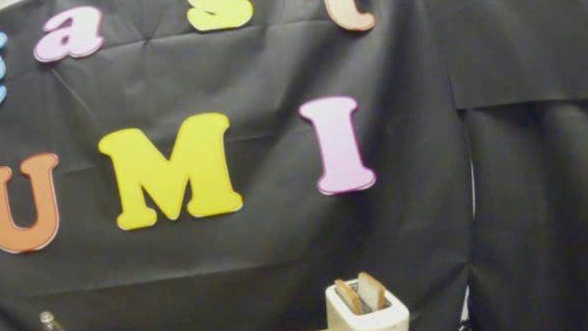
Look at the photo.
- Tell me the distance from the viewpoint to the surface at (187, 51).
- Roughly 90.6 cm
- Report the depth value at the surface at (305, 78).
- Roughly 96.7 cm
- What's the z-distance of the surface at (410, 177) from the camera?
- Roughly 98.9 cm
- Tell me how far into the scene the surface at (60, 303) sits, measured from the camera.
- Roughly 72.0 cm
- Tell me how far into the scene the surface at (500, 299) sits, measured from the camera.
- Roughly 81.4 cm
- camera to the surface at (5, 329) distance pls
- Roughly 63.7 cm
